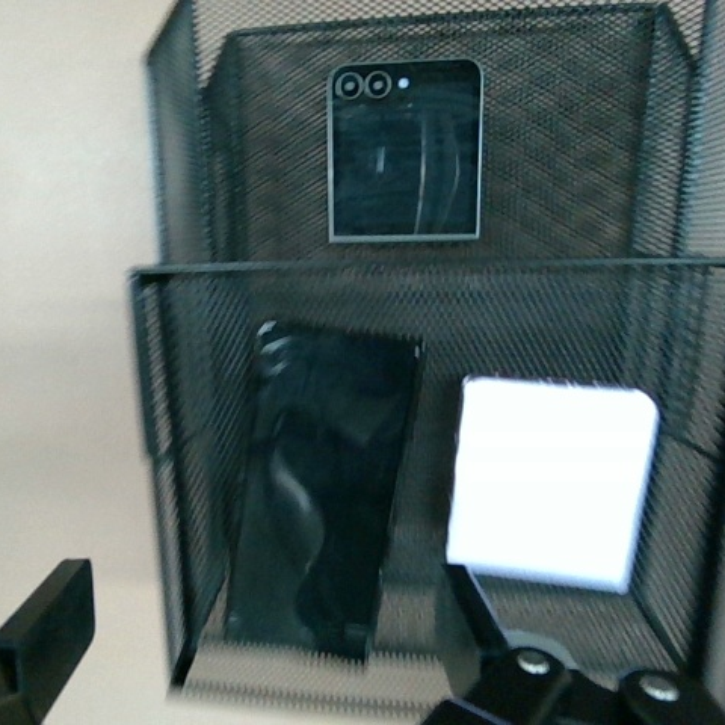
Laterally, the black phone located at (x=404, y=120) lies away from the gripper tips by 57 mm to the right.
The forward distance from the fingertips along the tool axis to the black phone located at (x=404, y=120) is 129 mm.
On the wrist cam picture, the black phone located at (x=404, y=120) is away from where the fingers aim, vertically, by 161 mm up.
